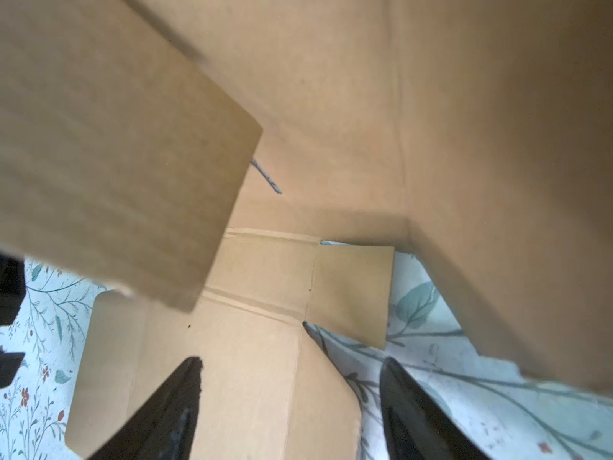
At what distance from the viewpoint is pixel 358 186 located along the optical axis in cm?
9.6

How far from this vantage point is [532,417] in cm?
11.6

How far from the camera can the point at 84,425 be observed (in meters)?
0.213

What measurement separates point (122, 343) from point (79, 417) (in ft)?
0.229

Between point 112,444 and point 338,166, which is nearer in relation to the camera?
point 112,444

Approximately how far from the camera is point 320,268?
6.38 inches

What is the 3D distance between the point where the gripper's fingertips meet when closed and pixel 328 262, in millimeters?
74

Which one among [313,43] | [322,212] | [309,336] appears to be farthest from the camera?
[309,336]

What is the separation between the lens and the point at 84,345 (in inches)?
8.96

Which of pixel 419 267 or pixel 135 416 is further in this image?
pixel 419 267

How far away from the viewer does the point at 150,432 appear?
6.1 cm

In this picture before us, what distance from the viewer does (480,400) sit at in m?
0.123

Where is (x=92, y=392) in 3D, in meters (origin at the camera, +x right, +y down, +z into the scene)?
(-0.187, 0.133, 0.215)

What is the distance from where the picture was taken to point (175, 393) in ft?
0.242

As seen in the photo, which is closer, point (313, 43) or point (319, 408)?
point (313, 43)

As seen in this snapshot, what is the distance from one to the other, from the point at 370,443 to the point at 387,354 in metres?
0.042

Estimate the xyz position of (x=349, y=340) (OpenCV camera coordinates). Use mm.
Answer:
(24, 58, 149)

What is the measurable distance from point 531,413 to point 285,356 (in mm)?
116

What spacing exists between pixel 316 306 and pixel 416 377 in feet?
0.198

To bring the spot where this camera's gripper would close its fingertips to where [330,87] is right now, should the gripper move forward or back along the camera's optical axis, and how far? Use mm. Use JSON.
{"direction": "back", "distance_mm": 36}

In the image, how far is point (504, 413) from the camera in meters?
0.119

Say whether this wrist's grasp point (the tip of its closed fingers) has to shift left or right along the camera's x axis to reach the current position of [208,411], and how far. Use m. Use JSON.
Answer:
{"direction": "left", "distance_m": 0.060}

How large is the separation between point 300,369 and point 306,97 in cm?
14.3

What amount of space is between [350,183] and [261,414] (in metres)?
0.146

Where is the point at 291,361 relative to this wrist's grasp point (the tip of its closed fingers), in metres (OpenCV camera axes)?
(-0.002, 0.027, 0.064)

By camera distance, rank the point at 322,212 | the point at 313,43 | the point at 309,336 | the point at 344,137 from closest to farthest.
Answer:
the point at 313,43 → the point at 344,137 → the point at 322,212 → the point at 309,336

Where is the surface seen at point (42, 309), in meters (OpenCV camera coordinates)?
(-0.318, 0.089, 0.292)
